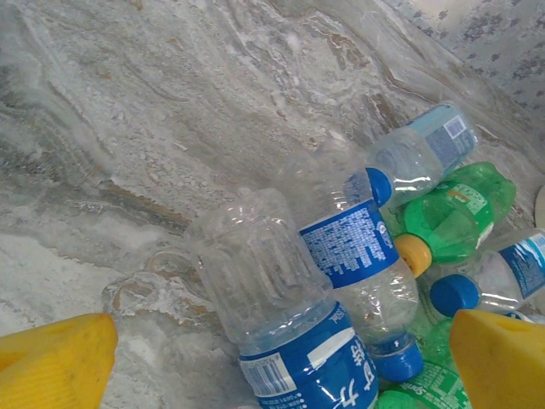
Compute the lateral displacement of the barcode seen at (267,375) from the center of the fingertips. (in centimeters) left 0.6 cm
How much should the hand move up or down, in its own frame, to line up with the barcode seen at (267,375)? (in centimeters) down 6.6 cm
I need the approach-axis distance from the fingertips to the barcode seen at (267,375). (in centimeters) ~3.6 cm
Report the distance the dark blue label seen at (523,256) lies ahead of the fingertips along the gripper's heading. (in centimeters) ~16.6 cm
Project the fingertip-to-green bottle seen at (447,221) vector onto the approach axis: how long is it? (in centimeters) ~15.3 cm
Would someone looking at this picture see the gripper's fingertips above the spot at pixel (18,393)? yes
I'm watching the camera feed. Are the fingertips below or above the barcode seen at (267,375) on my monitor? above
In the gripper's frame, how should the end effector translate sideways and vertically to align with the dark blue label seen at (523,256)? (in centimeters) right 20.5 cm, down 8.7 cm
